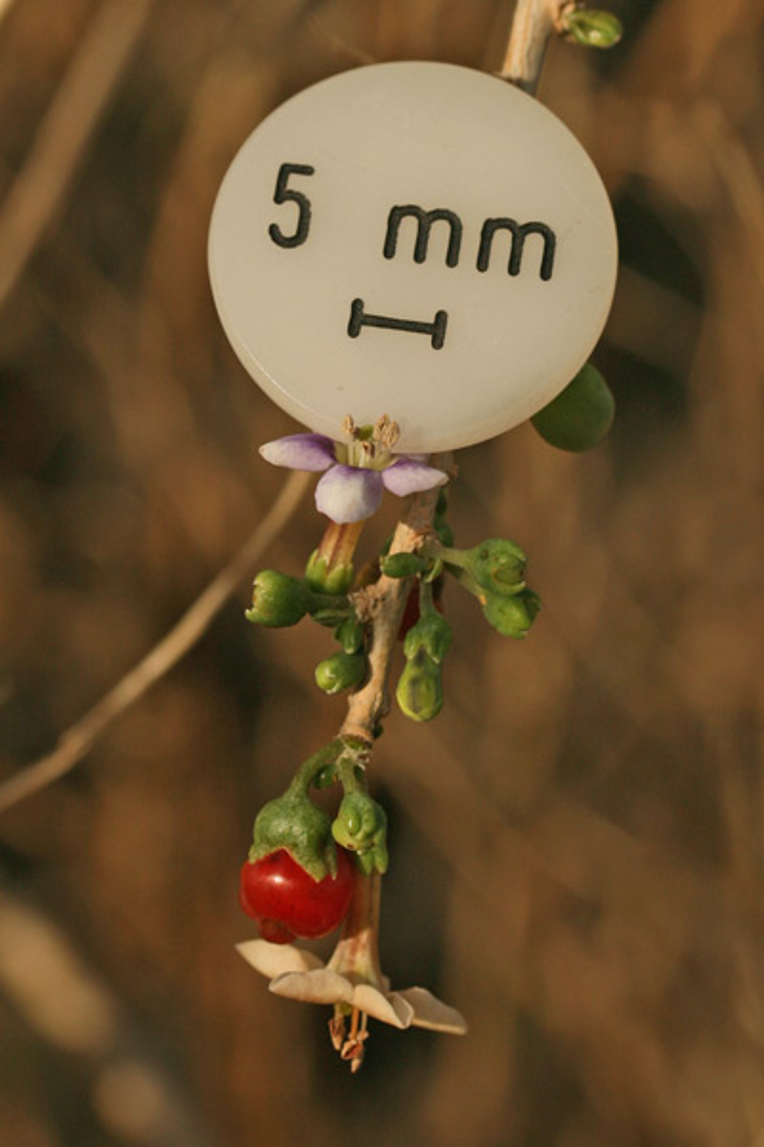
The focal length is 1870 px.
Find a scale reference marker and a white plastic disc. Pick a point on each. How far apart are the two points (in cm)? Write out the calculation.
Scale reference marker: at (396, 324), depth ≈ 9.7 cm
White plastic disc: at (413, 255), depth ≈ 9.8 cm
Gap across the image ≈ 0.4 cm
Depth gap = 9.8 - 9.7 = 0.1 cm
Distance = sqrt(gap across the image^2 + depth gap^2) = sqrt(0.4^2 + 0.1^2) = 0.4 cm
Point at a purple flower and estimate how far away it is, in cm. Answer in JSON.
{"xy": [354, 469], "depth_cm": 9.6}
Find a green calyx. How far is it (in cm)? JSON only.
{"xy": [302, 817], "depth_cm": 10.2}
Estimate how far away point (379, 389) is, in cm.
9.7
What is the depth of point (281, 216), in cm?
9.9
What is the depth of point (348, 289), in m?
0.098
